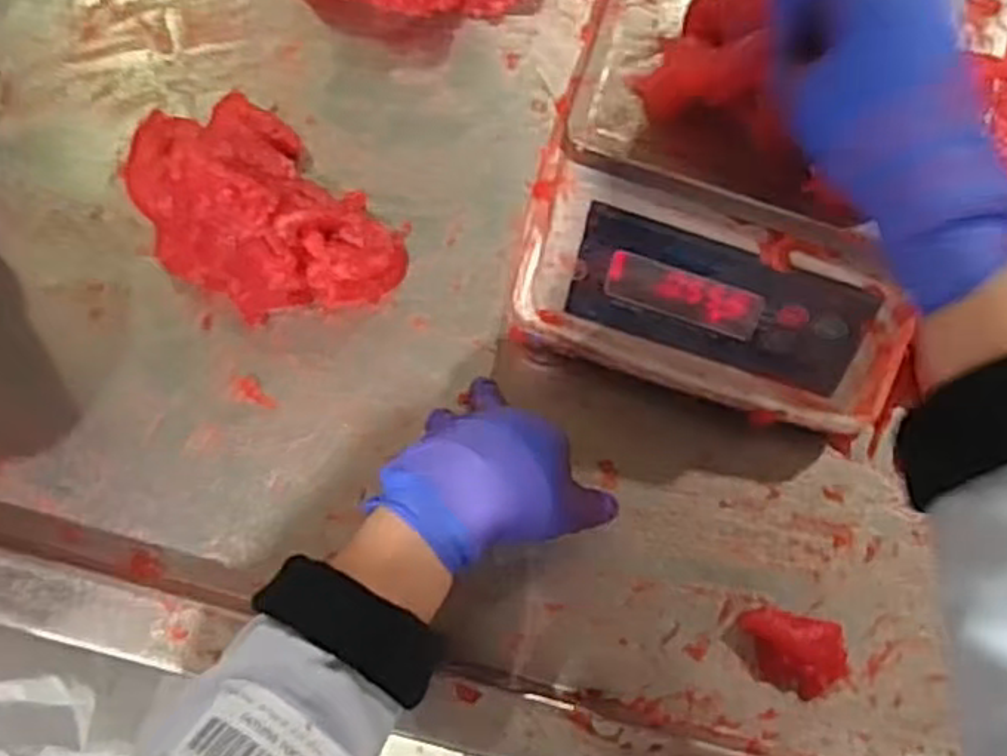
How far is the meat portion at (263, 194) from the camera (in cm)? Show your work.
Endpoints: (152, 112), (359, 309)
True size ≈ 16.7 cm
Apparent size = √((359 − 152)² + (309 − 112)²) = 286 px
Focal length ≈ 950 px
Distance = focal length × true size / apparent size = 950 × 16.7 / 286 = 55.5 cm
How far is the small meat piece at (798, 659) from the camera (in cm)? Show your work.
Endpoints: (738, 646), (847, 646)
True size ≈ 6.5 cm
Apparent size = 847 − 738 = 109 px
Distance = focal length × true size / apparent size = 950 × 6.5 / 109 = 56.7 cm
